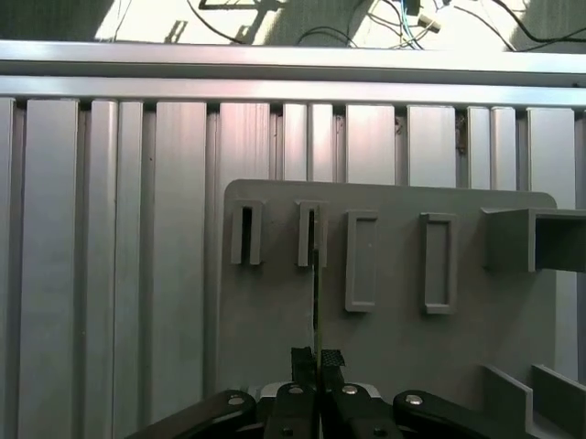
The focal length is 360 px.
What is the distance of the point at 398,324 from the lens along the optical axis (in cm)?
21.9

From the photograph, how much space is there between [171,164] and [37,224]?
9.0cm

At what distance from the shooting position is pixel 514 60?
0.234 metres

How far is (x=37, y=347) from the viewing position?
218 mm

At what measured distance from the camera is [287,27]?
107.2cm

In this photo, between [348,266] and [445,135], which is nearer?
[348,266]

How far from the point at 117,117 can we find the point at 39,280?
111mm

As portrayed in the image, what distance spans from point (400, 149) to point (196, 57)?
142mm

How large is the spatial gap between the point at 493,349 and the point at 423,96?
16.5cm

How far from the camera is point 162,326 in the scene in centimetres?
22.1

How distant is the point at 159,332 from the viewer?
0.726ft

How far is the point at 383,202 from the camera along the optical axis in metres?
0.220

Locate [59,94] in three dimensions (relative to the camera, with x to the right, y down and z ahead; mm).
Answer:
(-145, -81, 224)

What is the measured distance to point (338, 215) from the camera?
8.55 inches

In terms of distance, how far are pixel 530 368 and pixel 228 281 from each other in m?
0.193

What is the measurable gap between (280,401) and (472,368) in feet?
0.544

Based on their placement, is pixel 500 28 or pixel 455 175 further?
pixel 500 28

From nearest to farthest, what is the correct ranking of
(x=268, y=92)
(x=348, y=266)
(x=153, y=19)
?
(x=348, y=266) → (x=268, y=92) → (x=153, y=19)

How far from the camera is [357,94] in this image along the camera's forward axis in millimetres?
230

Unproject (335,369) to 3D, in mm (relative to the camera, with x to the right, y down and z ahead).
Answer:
(16, 53, 132)

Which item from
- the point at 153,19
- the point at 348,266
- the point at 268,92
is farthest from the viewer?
the point at 153,19

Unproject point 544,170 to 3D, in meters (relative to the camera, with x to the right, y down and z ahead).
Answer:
(0.164, -0.035, 0.233)
